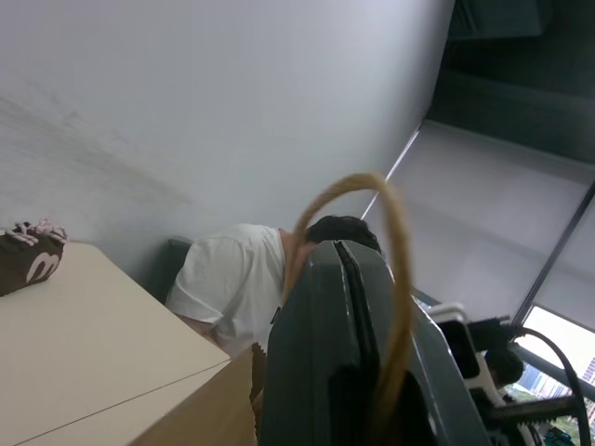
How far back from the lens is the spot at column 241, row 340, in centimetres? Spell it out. ninety-one centimetres
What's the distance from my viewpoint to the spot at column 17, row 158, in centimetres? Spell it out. sixty-one centimetres
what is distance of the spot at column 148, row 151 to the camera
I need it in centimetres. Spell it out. eighty-five centimetres
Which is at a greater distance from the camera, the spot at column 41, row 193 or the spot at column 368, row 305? the spot at column 41, row 193
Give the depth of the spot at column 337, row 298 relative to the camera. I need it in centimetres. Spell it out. seven centimetres
